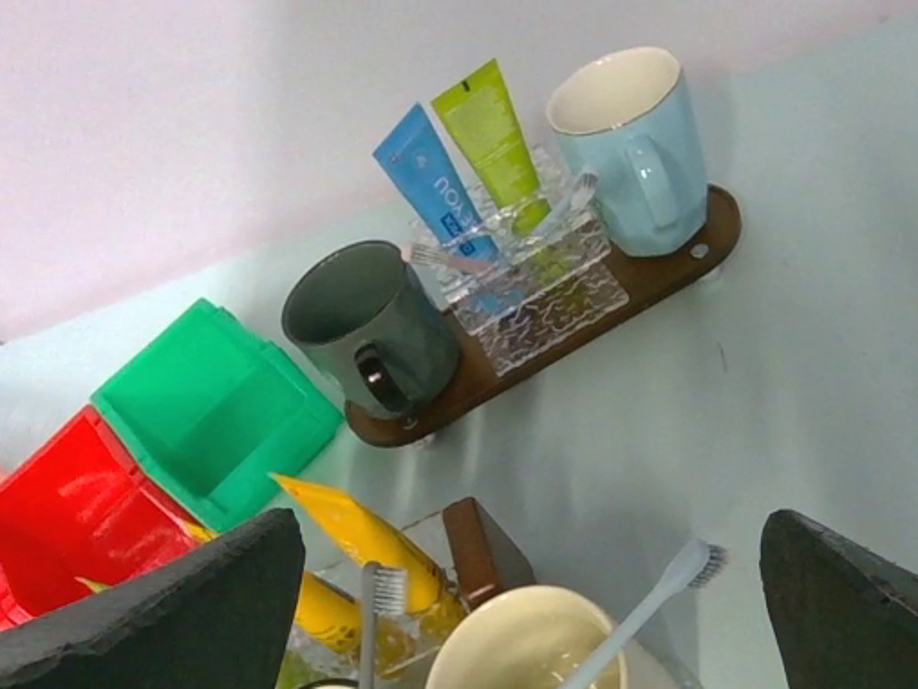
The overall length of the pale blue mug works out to 123 mm.
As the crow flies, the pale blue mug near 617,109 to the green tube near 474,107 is 88 mm.
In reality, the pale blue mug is 74 mm wide.
